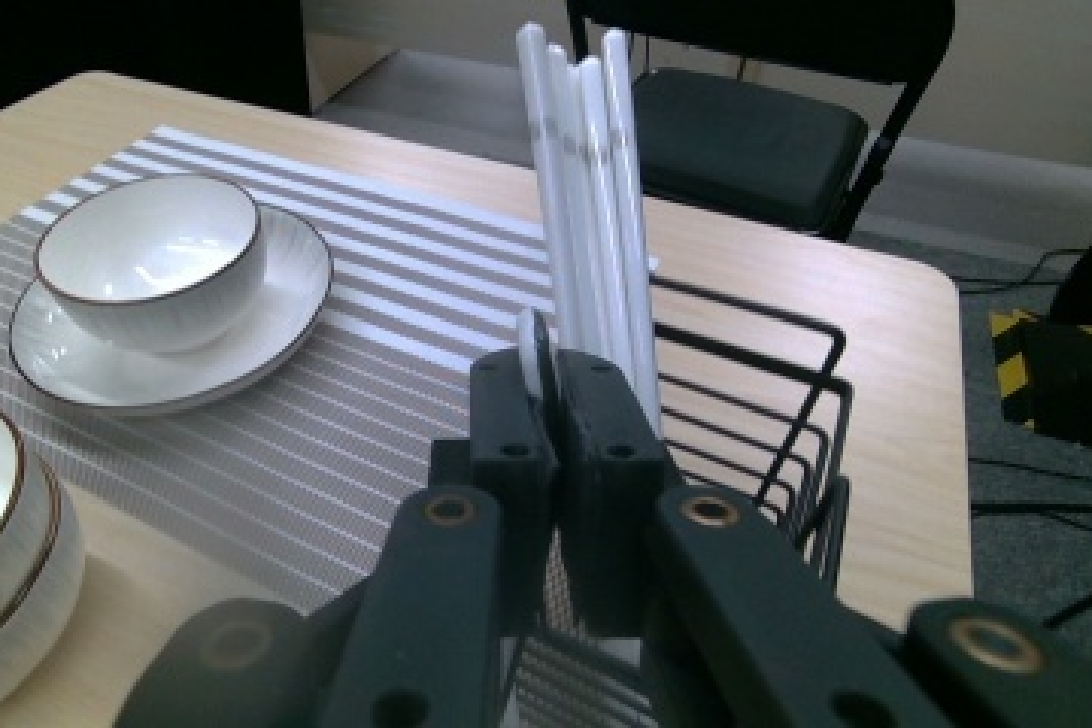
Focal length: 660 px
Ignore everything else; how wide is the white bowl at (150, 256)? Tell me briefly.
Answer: Close to 4 in.
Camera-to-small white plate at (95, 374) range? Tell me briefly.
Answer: Roughly 15 in from the viewpoint.
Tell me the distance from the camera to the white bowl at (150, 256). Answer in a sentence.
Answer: I'd say 15 in.
